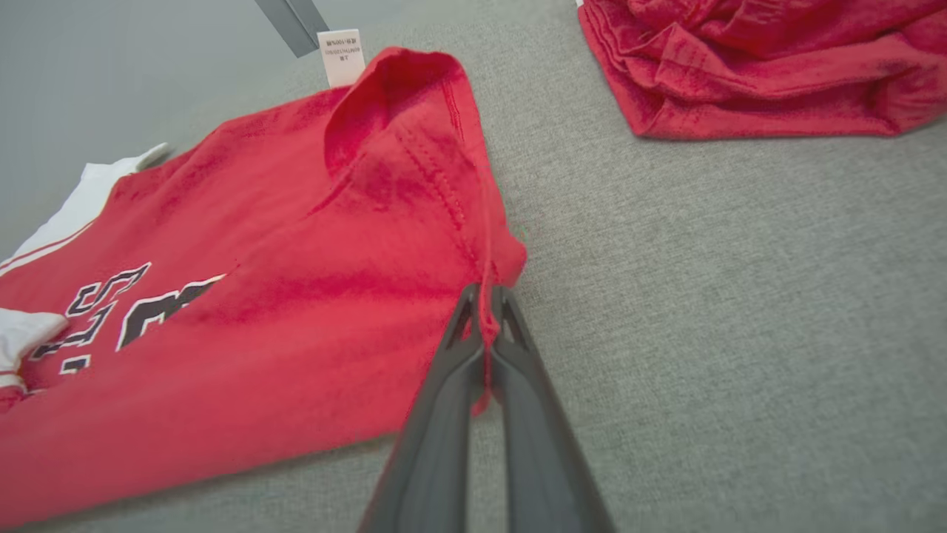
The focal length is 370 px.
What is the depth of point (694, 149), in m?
0.159
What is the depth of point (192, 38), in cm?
55.3
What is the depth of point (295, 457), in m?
0.149
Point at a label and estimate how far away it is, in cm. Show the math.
Position in the image: (340, 55)
Edge pixels: (323, 60), (362, 52)
Span in the image = sqrt((362 - 323)^2 + (60 - 52)^2) = 40 px
Physical span: about 2.4 cm
Distance = focal length * physical span / span in the image = 370 * 2.4 / 40 = 22.2 cm
